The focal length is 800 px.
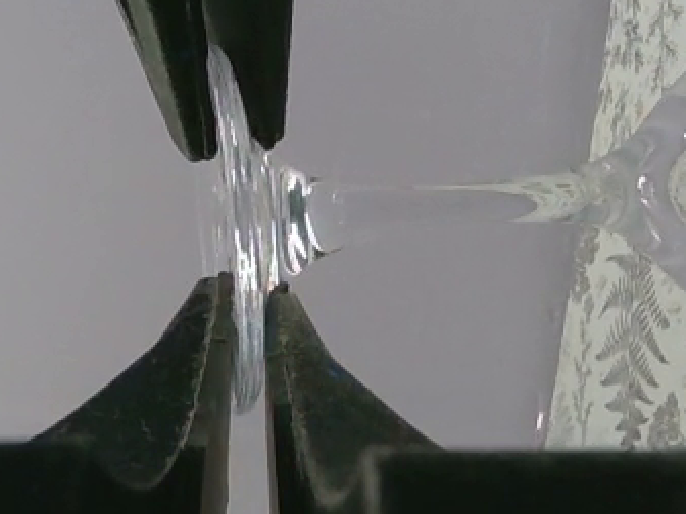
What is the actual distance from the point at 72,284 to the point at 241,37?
566 mm

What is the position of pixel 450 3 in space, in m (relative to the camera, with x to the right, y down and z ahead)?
(0.085, -0.203, 0.639)

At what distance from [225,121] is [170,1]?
0.025 metres

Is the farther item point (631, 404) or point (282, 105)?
point (631, 404)

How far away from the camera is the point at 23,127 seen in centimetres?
62.5

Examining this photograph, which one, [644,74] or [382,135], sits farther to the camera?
[382,135]

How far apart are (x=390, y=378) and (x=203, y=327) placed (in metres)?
0.601

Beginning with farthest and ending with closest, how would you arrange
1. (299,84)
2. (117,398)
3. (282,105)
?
(299,84) > (282,105) > (117,398)

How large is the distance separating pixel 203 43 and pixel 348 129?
1.728 ft

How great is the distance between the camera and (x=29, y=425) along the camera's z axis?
68.0 cm

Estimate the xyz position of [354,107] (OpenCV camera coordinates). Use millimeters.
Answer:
(8, -122, 650)

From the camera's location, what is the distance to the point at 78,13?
2.000 ft

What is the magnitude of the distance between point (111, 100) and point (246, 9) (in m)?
0.530

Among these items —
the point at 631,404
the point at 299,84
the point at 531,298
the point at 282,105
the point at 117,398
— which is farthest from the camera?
the point at 531,298

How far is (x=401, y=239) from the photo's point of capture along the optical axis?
0.677m

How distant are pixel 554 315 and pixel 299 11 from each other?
329mm

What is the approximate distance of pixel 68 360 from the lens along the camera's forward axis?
0.671m

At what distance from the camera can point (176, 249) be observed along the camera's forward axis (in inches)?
25.97

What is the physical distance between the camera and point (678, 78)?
47.5cm

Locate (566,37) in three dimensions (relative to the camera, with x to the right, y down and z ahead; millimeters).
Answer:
(179, -177, 653)

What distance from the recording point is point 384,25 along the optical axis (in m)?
0.638

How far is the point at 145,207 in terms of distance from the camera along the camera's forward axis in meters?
0.650

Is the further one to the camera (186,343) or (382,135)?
(382,135)
